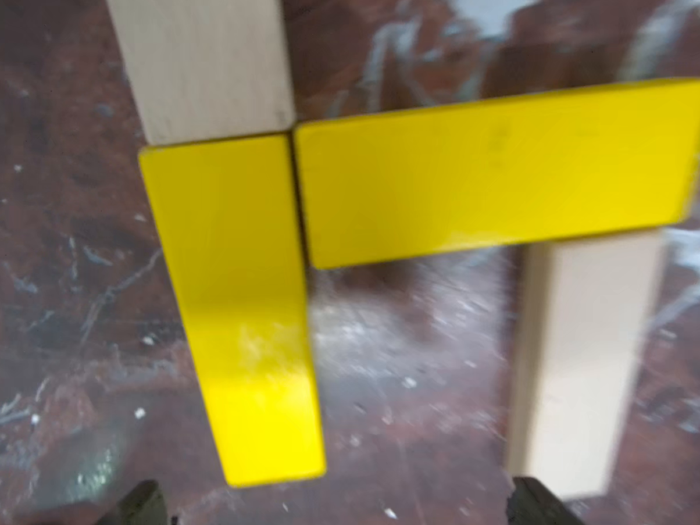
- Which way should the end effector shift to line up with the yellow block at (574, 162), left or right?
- Relative to the gripper, the yellow block at (574, 162) is on the right.
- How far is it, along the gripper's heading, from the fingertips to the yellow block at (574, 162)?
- Ignoring sideways offset, the yellow block at (574, 162) is ahead of the fingertips along the approach axis by 0.026 meters.
